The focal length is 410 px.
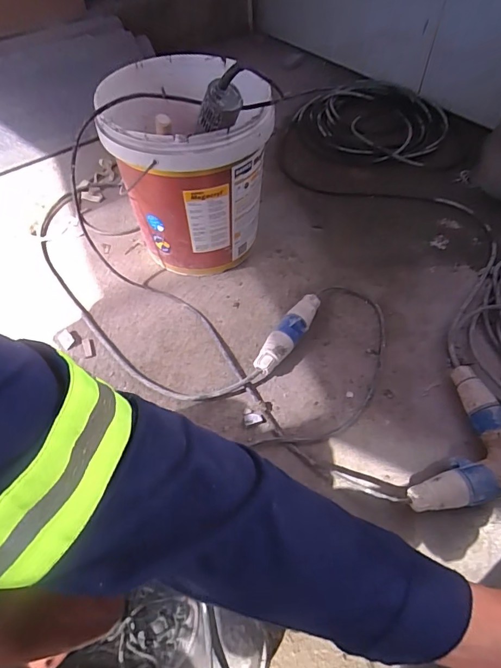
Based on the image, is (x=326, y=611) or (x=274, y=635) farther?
(x=274, y=635)

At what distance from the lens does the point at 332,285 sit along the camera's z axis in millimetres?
857

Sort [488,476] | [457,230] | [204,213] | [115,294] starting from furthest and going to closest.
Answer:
[457,230] > [115,294] > [204,213] > [488,476]

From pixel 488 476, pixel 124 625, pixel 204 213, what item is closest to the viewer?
pixel 124 625

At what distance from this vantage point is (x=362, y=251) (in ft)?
3.007

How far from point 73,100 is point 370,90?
90.8 centimetres

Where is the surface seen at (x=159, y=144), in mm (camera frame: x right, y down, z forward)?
(-138, -289, 628)

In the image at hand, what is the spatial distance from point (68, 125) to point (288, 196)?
60.9 cm

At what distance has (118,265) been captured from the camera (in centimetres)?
90.0

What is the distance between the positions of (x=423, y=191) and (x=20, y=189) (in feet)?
3.375

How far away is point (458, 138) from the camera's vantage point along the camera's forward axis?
1.168 metres

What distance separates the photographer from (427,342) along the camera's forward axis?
2.573 ft

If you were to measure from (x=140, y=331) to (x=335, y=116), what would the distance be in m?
0.979

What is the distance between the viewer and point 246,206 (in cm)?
79.0

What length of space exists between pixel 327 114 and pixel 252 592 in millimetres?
1370

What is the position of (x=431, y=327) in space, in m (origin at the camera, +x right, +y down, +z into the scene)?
(0.350, -0.013, 0.801)

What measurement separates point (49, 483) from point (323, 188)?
1.024 m

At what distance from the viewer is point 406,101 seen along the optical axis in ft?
4.267

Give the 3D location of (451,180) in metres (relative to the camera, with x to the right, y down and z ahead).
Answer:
(0.528, -0.405, 1.087)

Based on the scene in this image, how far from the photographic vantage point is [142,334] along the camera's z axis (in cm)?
79.7

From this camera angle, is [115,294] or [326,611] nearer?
[326,611]

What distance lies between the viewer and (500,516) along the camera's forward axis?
23.56 inches

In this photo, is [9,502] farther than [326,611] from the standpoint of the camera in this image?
No
